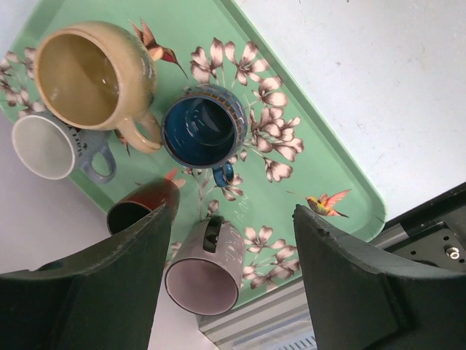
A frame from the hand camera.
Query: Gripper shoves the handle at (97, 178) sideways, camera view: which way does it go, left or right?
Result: left
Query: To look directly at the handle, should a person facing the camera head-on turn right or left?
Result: right
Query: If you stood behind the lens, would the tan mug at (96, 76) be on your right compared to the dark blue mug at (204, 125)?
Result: no
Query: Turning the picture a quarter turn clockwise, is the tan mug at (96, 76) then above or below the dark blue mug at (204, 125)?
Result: above
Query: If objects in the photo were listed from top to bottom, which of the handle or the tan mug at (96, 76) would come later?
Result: the handle
